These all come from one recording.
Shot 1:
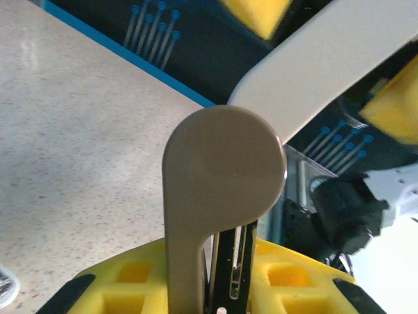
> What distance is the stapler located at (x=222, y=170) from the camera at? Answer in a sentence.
Its depth is about 0.055 meters.
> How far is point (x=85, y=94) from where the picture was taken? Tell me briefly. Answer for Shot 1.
Maybe 0.439 meters.
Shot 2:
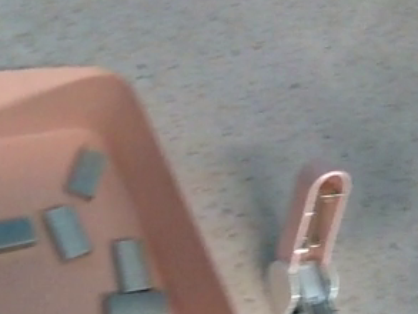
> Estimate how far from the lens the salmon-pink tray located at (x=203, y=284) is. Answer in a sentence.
The salmon-pink tray located at (x=203, y=284) sits about 0.246 meters away.
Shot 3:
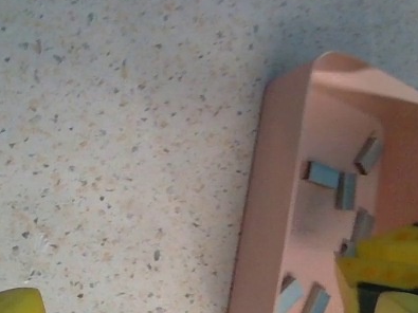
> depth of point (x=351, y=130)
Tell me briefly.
Around 0.286 meters.
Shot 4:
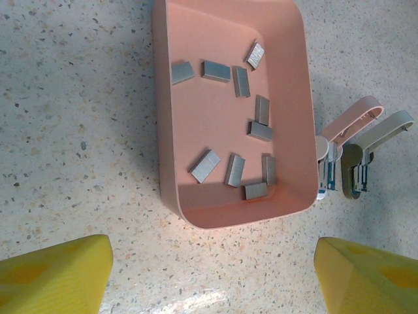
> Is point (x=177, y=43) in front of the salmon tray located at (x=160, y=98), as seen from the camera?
no
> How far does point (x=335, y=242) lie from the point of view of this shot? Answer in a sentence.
The depth is 0.082 meters.
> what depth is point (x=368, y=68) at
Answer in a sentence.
It's 0.366 meters away.
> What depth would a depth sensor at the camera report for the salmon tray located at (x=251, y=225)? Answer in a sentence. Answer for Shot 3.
The depth is 0.226 meters.
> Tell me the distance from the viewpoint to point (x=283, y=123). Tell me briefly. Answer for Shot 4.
0.237 meters.
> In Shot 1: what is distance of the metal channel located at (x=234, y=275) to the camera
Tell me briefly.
About 0.065 meters.
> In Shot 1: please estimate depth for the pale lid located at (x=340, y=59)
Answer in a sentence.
Its depth is about 0.064 meters.
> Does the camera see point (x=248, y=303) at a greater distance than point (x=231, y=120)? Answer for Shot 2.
no
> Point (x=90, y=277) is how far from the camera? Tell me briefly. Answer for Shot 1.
Looks like 0.062 meters.
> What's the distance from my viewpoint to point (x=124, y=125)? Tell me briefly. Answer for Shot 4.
Roughly 0.176 meters.
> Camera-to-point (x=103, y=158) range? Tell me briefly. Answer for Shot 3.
Depth: 0.194 meters.
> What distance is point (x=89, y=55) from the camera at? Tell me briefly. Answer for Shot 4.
Depth: 0.168 meters.
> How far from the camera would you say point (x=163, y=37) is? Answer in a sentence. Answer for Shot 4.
The depth is 0.160 meters.
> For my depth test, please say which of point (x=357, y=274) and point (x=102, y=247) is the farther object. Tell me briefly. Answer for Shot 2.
Farther: point (x=357, y=274)
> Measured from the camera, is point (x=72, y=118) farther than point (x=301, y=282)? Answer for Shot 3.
no
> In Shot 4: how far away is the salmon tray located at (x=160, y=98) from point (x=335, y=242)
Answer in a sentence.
They're about 0.135 meters apart.
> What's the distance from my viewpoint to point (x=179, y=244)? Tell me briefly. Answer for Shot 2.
Somewhere near 0.258 meters.
